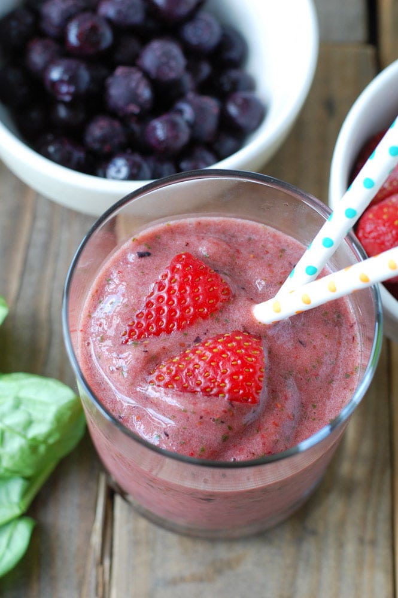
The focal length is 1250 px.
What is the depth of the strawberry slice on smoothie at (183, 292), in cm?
33.2
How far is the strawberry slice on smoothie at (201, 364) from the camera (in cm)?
32.0
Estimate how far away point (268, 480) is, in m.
0.332
